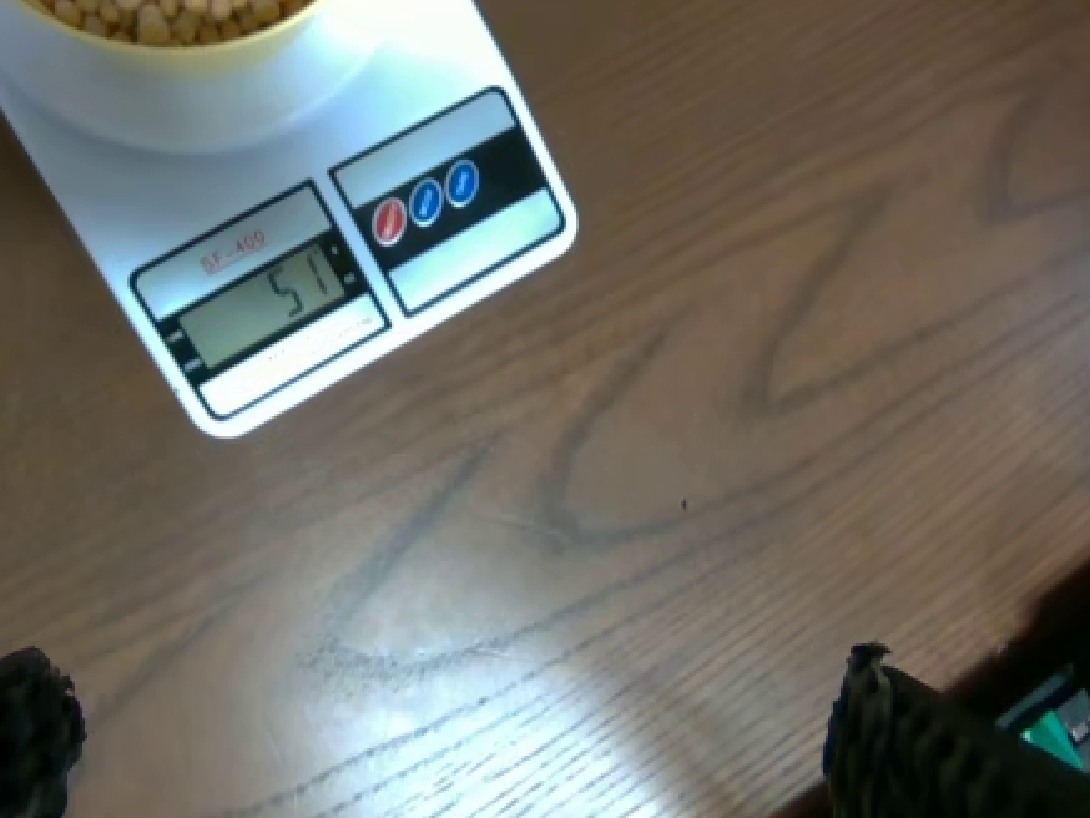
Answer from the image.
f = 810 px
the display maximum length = 52 mm.
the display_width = 20 mm.
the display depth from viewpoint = 271 mm.
